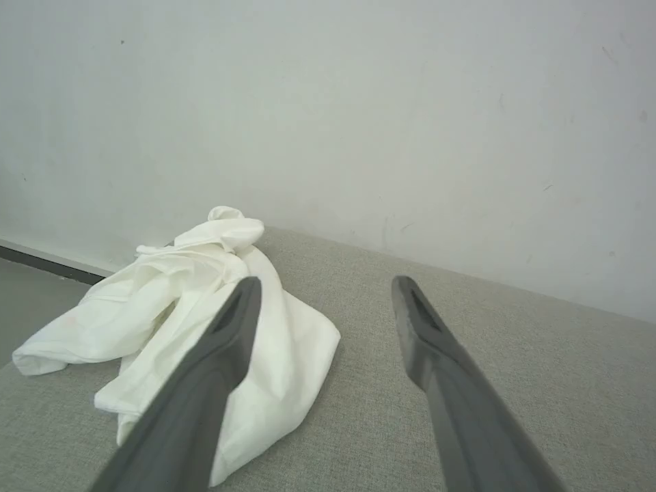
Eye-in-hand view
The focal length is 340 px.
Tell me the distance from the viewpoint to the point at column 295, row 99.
Approximately 0.580 meters.
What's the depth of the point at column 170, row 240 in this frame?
Approximately 0.792 meters.
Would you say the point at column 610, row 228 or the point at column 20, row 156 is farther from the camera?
The point at column 20, row 156.
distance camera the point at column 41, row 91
Approximately 0.701 meters.
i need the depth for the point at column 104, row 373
Approximately 0.260 meters.
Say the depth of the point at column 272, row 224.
Approximately 0.702 meters.
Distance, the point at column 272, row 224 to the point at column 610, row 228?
Approximately 0.617 meters.
